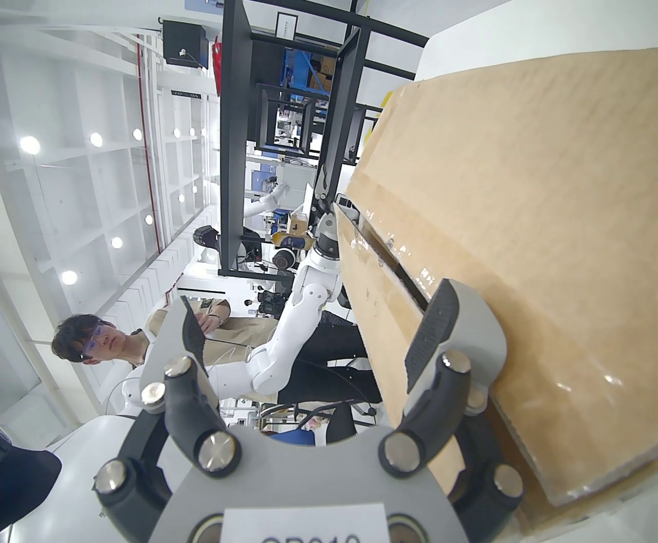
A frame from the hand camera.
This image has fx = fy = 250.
Q: The surface at column 72, row 177 is how far from the camera?
A: 10.5 ft
Q: For this image, determine the depth of the box seen at column 515, row 204.
A: 0.3 ft
Q: Can you tell me which is farther away, the surface at column 376, row 262 or the surface at column 397, row 13?
A: the surface at column 397, row 13
Q: Where along the depth axis is the surface at column 181, row 56, counting from the camera?
A: 9.9 ft
Q: If you measured from the camera, would the surface at column 390, row 352 or the surface at column 132, row 265 be closer?
A: the surface at column 390, row 352
Q: what depth is the surface at column 99, row 276 at
A: 12.7 ft
Q: Give me the direct distance from the box seen at column 515, row 204 to the surface at column 181, row 56.
A: 14.9 ft
Q: I need the actual distance from the surface at column 397, row 13 to the surface at column 99, row 276, not the on-screen one.
A: 17.1 ft
